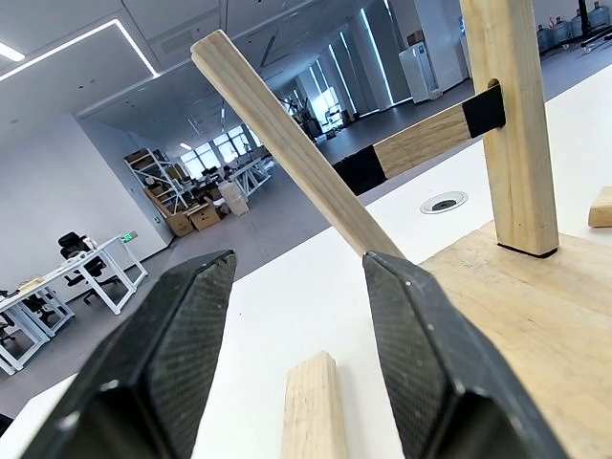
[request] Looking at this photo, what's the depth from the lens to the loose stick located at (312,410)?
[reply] I'd say 18.0cm.
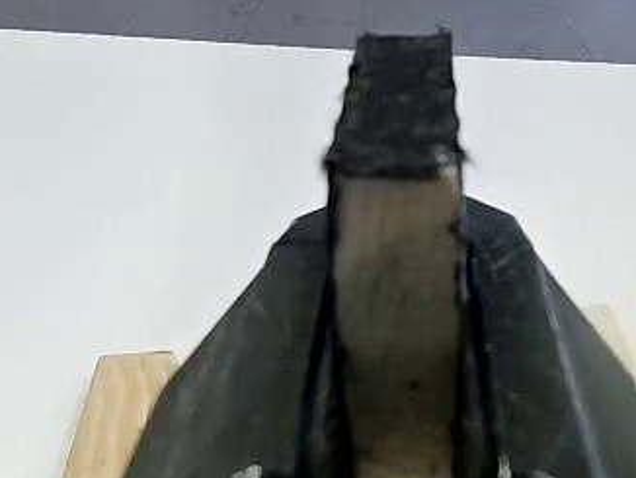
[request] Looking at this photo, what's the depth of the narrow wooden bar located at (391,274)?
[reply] I'd say 6.1cm.
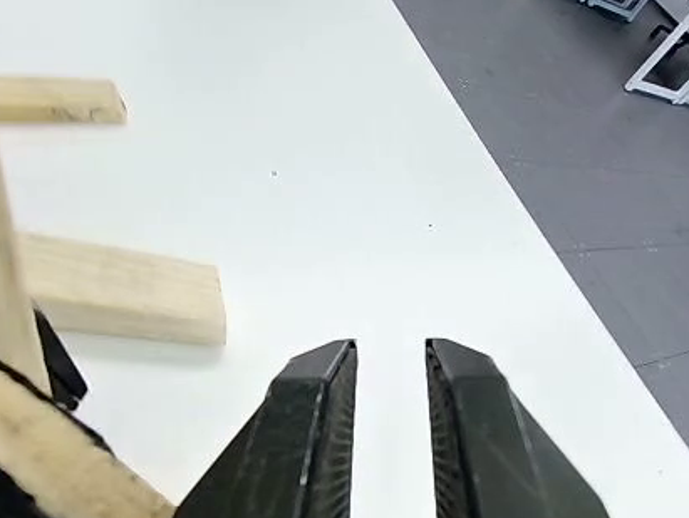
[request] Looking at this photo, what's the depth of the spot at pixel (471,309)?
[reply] I'd say 31.4cm.
